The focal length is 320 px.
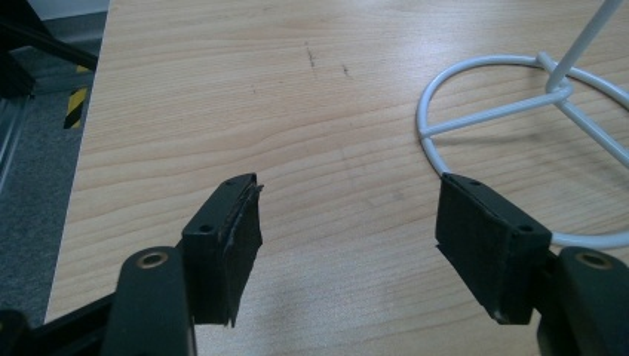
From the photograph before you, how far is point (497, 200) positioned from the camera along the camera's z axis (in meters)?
0.082

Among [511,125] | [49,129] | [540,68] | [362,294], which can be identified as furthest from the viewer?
[49,129]

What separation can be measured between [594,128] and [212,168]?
19.9 centimetres

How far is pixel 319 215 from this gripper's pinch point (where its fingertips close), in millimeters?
49

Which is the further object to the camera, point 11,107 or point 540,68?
point 11,107

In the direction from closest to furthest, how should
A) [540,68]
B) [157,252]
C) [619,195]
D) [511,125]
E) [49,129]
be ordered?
[157,252]
[619,195]
[511,125]
[540,68]
[49,129]

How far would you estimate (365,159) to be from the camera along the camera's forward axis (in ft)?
0.588

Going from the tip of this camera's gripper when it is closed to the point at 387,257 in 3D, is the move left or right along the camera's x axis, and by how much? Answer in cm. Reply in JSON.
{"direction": "right", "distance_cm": 2.4}

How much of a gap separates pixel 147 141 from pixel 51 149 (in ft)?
3.397

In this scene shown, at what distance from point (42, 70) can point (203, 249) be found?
4.927 feet

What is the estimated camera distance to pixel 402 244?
5.97 inches

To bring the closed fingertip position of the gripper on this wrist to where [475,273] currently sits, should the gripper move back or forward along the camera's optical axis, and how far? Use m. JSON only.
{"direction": "back", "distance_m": 0.030}

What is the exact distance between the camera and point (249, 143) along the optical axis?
188mm

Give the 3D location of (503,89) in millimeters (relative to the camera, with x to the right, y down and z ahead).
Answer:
(123, -58, 208)

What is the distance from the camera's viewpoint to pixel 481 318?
13.3cm

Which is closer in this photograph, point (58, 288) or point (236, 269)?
point (236, 269)

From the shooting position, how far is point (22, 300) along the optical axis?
724mm

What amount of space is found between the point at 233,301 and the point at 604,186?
0.194 metres

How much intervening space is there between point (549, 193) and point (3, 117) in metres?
1.360

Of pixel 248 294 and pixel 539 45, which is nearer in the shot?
pixel 248 294

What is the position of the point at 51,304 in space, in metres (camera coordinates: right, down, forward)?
(-0.116, 0.056, 0.140)

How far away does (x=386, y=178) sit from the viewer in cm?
17.2

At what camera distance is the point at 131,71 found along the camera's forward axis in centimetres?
22.6

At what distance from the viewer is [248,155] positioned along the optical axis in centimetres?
18.3

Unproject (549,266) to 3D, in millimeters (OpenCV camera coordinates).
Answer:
(52, 20, 71)

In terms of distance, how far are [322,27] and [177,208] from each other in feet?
0.576

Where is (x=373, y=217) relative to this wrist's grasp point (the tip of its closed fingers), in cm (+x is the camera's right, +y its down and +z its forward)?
(1.9, 1.2, 4.6)
